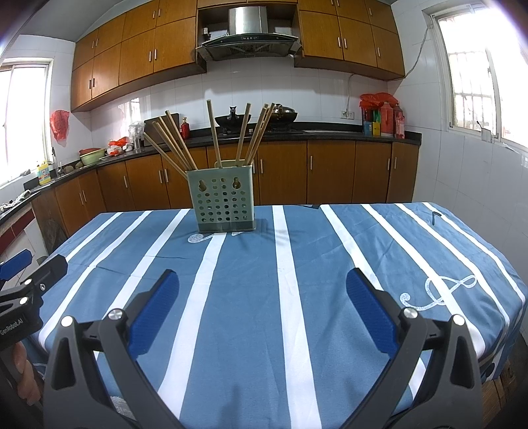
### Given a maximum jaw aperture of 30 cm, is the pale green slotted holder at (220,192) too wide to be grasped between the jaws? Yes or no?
No

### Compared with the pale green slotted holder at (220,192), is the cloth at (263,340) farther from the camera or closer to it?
Closer

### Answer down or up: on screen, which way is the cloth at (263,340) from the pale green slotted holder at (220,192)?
Down

